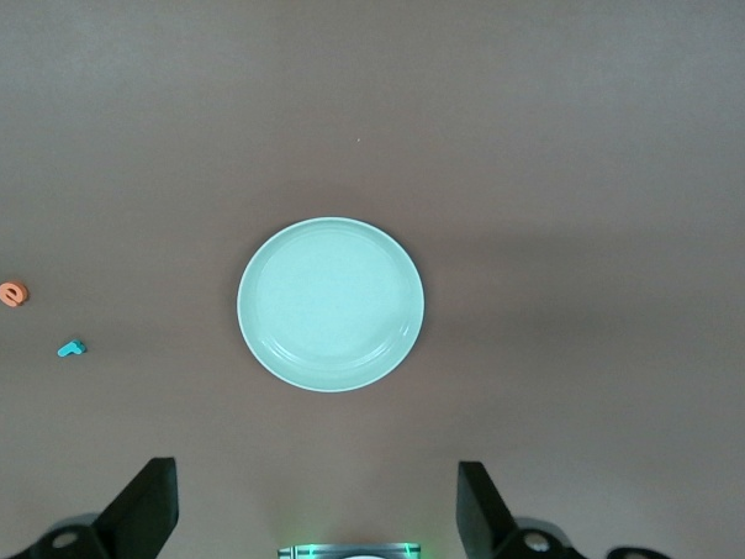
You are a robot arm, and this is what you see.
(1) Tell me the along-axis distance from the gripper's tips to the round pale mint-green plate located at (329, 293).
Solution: around 365 millimetres
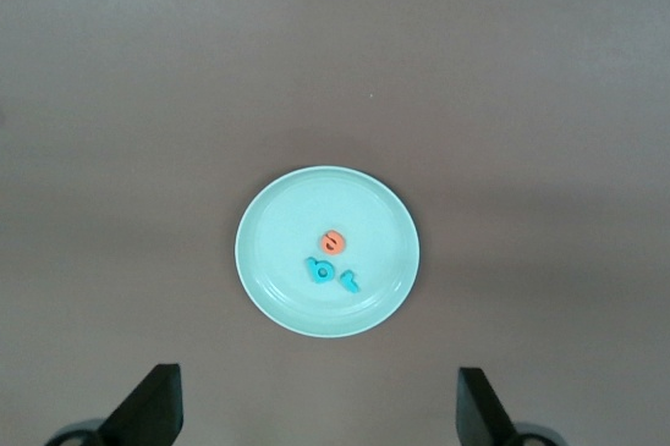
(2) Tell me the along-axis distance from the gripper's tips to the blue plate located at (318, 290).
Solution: around 375 millimetres
